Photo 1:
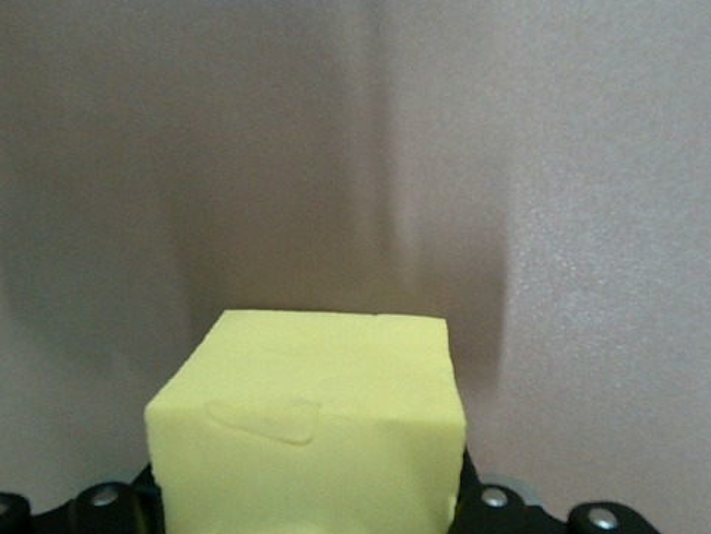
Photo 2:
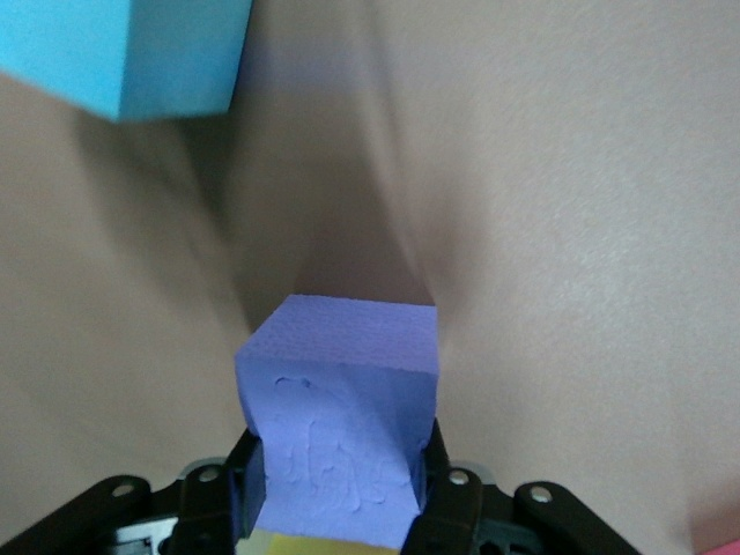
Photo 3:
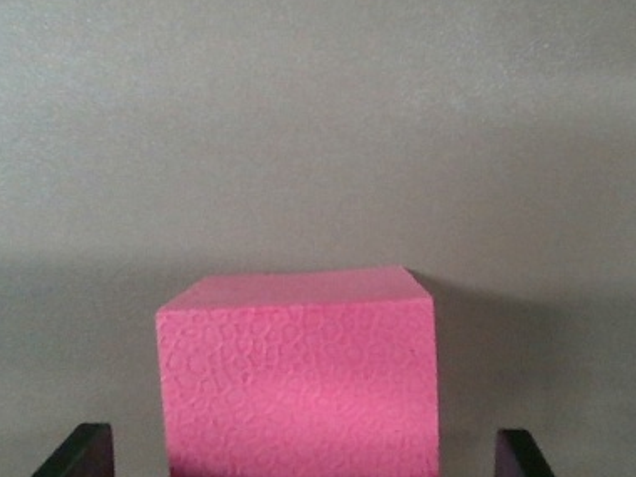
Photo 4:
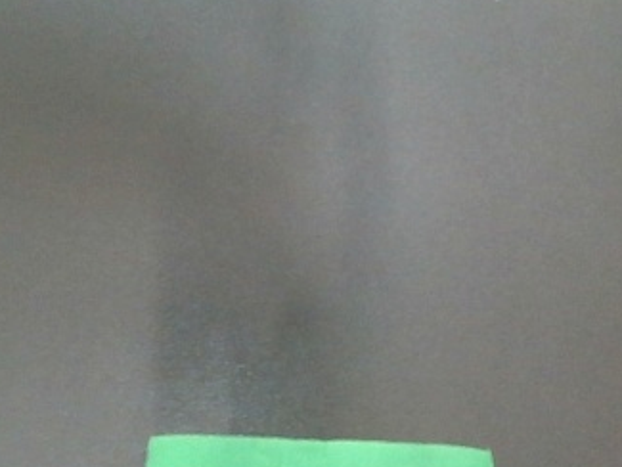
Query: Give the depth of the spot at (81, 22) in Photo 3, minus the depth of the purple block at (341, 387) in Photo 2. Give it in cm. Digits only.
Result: 7.0
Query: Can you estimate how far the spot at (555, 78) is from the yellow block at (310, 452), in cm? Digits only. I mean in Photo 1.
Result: 10.6
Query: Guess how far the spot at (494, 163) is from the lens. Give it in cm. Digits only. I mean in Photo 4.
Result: 22.6
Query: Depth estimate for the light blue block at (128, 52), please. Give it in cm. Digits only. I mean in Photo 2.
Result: 9.9
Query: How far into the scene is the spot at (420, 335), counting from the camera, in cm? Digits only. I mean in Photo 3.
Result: 13.9
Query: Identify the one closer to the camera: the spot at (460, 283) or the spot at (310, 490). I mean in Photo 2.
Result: spot at (310, 490)
